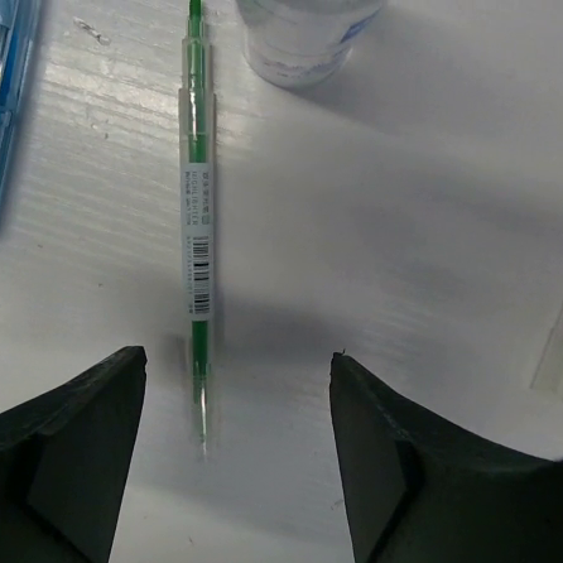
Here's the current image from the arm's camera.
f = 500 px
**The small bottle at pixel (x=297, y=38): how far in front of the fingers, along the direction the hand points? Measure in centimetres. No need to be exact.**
Something like 2 cm.

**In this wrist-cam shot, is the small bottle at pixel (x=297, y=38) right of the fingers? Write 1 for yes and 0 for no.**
1

